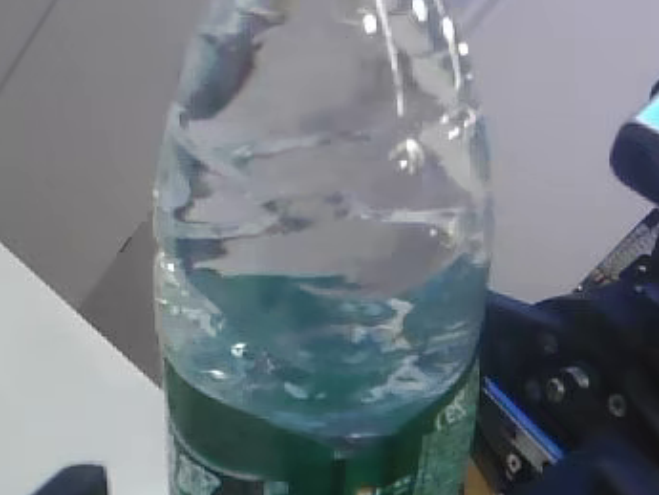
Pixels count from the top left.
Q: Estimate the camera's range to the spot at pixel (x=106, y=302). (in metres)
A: 1.99 m
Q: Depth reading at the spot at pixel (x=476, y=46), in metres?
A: 1.52 m
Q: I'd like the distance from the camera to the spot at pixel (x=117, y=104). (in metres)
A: 1.85 m
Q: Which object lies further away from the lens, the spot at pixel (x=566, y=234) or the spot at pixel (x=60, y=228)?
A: the spot at pixel (x=60, y=228)
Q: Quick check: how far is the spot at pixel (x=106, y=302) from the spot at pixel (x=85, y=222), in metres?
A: 0.18 m
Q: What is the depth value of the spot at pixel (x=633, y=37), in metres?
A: 1.46 m
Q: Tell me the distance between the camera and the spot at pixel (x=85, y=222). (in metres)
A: 1.94 m
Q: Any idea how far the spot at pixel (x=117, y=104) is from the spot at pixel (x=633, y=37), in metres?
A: 0.96 m
